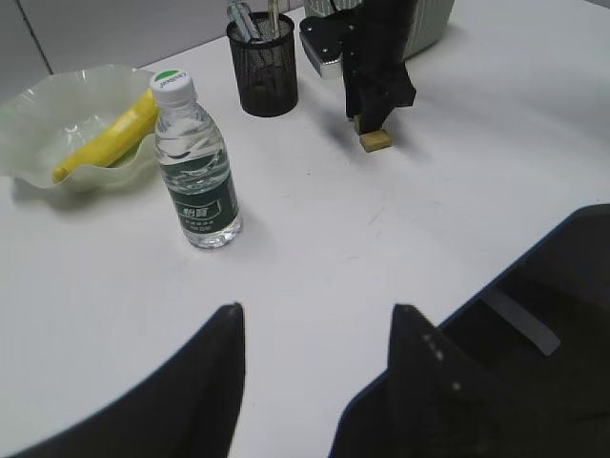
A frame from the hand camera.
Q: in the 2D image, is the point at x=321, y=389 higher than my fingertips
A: Nope
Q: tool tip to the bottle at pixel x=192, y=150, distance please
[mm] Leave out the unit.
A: 277
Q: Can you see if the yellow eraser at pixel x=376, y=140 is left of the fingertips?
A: Nope
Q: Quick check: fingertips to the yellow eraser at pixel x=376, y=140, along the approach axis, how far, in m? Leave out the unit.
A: 0.428
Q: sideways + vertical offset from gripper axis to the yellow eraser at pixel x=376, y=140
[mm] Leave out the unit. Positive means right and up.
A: (76, -45)
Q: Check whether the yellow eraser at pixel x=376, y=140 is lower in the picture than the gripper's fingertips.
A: Nope
